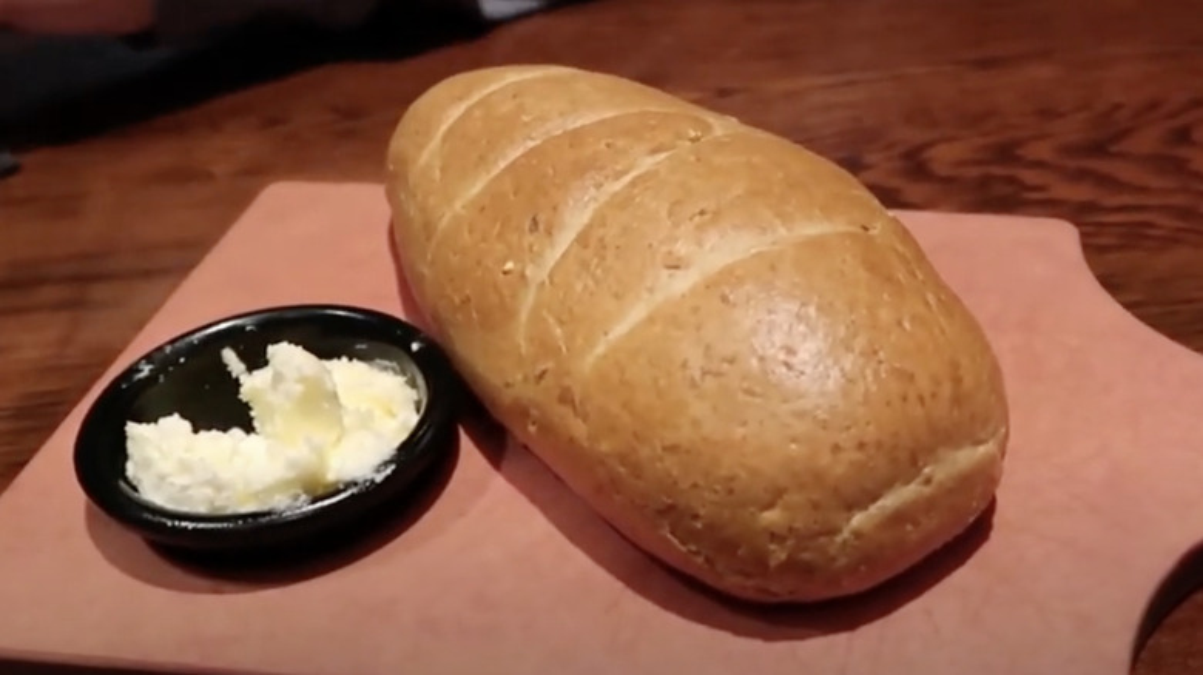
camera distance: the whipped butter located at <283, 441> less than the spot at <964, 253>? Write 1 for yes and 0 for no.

1

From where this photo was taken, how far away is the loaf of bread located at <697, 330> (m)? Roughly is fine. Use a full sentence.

The loaf of bread located at <697, 330> is at a depth of 0.46 m.

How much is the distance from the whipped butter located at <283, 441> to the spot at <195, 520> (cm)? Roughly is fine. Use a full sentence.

The straight-line distance between the whipped butter located at <283, 441> and the spot at <195, 520> is 3 cm.

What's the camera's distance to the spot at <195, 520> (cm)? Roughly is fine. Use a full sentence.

The spot at <195, 520> lies at roughly 47 cm from the camera.

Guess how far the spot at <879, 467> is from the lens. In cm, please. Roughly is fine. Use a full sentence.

In camera coordinates, the spot at <879, 467> has a depth of 44 cm.

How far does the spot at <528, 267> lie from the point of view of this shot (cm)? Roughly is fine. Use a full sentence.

Seen from the camera, the spot at <528, 267> lies at a depth of 50 cm.

